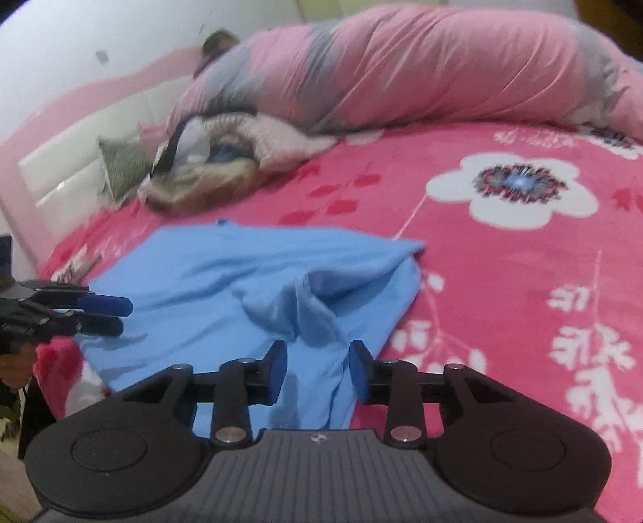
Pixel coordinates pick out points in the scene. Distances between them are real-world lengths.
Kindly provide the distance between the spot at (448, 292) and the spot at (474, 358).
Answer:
It's about 6.7 centimetres.
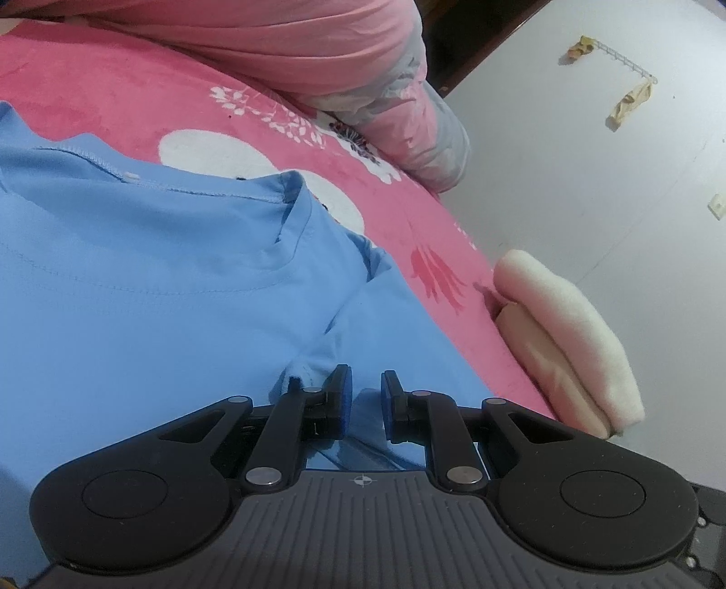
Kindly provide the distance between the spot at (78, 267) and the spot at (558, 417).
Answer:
It's about 48.2 centimetres.
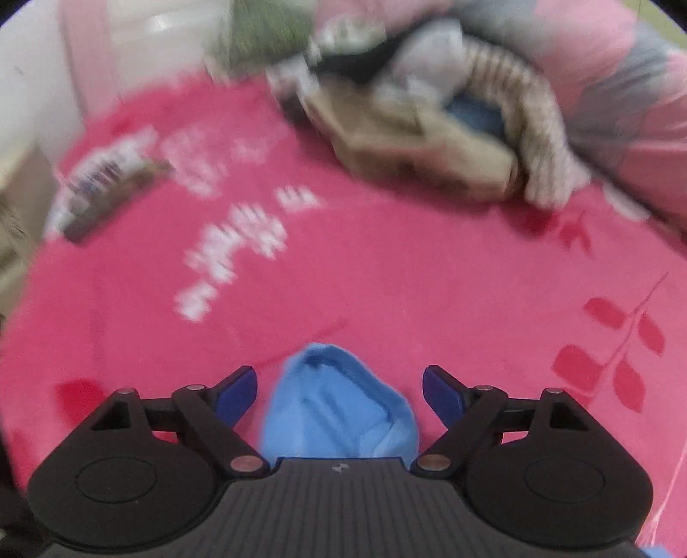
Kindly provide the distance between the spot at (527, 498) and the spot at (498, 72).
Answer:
It's about 33.0 centimetres.
